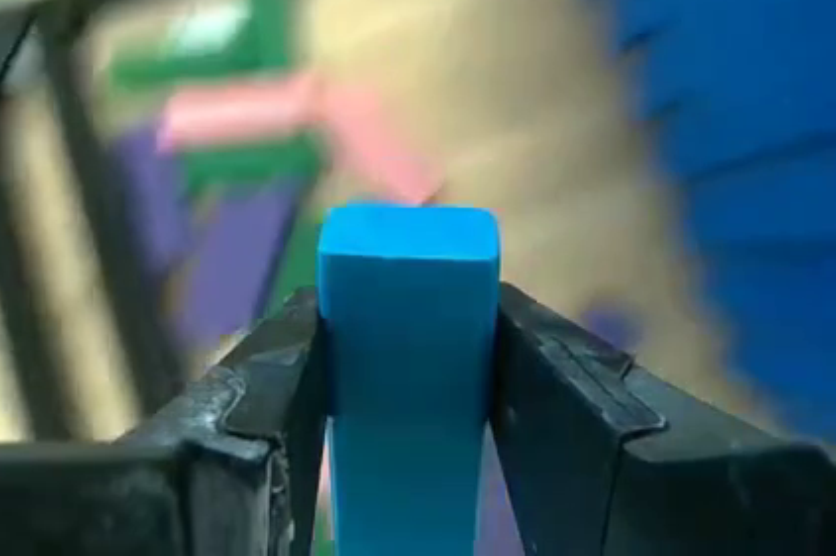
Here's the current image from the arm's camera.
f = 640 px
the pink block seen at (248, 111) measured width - 3.1 cm.
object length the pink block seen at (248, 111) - 8.0 cm.
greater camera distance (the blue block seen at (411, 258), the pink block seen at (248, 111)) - The pink block.
